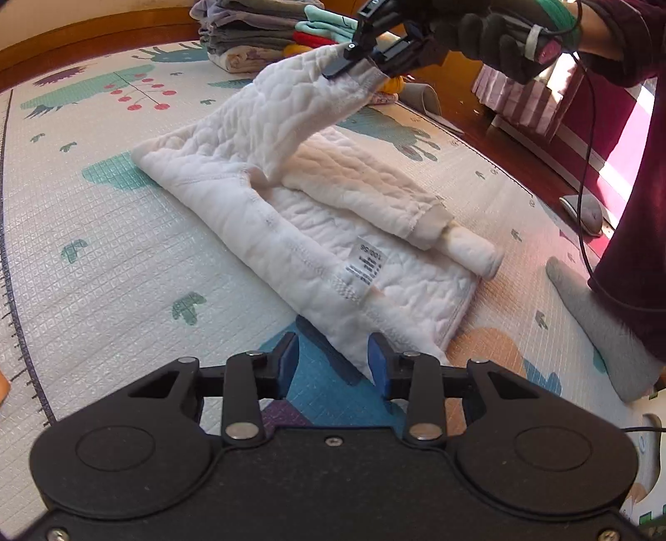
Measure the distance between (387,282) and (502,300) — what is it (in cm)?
14.2

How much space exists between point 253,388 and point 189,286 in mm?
142

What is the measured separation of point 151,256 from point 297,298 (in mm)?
115

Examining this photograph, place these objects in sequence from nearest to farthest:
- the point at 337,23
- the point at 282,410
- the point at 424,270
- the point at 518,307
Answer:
the point at 282,410 → the point at 424,270 → the point at 518,307 → the point at 337,23

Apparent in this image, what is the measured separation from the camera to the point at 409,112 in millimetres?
627

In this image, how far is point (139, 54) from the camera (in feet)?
1.80

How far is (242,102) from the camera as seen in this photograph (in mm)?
255

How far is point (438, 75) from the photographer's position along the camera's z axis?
3.583 feet

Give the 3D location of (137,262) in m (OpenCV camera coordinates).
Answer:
(-0.143, -0.004, 0.194)

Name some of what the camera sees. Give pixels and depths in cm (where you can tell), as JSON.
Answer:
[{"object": "maroon sleeve", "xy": [624, 50]}, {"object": "dark glove", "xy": [495, 37], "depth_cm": 18.7}, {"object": "grey sock", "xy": [598, 320], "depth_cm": 28.0}, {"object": "white quilted garment", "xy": [333, 233], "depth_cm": 25.3}, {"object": "patterned foam play mat", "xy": [103, 233], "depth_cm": 19.8}, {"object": "small printed care label", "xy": [369, 260], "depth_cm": 24.8}]

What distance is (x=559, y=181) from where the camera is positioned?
32.05 inches

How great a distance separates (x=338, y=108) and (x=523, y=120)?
84.0 centimetres

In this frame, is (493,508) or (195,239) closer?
(493,508)

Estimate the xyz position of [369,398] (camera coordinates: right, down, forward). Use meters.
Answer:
(0.022, 0.082, 0.183)

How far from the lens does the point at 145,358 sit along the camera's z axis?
154 millimetres

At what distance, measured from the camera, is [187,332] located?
0.573 feet

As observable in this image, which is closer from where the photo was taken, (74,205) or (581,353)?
(74,205)

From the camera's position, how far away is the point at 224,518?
35 millimetres
